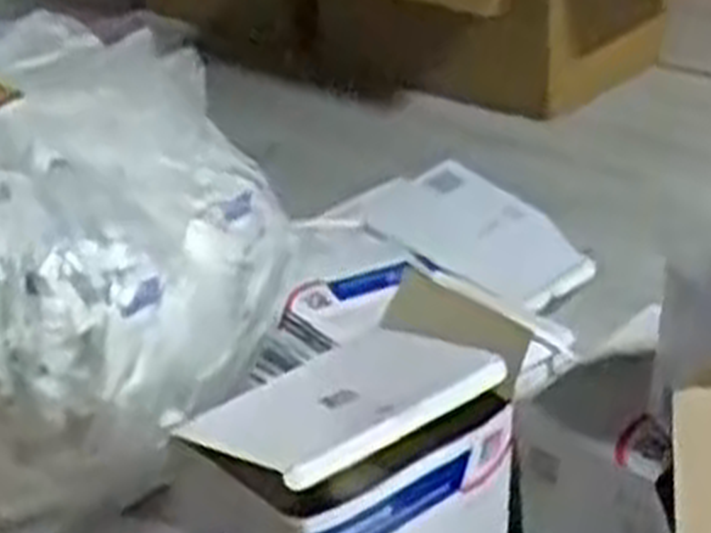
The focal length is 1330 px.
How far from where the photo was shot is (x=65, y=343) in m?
1.16

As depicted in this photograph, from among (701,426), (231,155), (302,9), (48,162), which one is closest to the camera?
(701,426)

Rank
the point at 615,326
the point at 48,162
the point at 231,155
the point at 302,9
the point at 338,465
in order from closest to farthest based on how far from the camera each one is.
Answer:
1. the point at 338,465
2. the point at 48,162
3. the point at 231,155
4. the point at 615,326
5. the point at 302,9

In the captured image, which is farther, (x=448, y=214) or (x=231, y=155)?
(x=448, y=214)

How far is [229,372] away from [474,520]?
0.27 m

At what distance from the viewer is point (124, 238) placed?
117.1 centimetres

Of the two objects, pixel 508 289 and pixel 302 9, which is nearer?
pixel 508 289

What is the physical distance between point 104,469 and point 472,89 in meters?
1.17

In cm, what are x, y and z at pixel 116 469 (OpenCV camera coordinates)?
(-22.3, 18.9, 125.0)

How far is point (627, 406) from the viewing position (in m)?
1.41

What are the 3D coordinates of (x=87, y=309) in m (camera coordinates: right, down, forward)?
(-0.232, 0.037, 1.158)

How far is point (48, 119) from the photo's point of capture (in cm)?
125.6

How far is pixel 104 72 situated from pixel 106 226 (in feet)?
0.73

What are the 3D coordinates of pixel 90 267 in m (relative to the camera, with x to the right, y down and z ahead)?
(-0.229, 0.001, 1.157)

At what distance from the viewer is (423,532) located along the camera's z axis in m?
1.15

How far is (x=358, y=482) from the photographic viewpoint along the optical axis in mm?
1115

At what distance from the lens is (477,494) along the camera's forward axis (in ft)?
3.84

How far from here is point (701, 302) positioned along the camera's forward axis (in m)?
1.23

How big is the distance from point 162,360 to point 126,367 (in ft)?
0.16

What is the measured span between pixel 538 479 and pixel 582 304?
1.118ft

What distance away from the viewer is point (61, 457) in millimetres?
1242

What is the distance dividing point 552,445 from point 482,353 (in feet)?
0.64
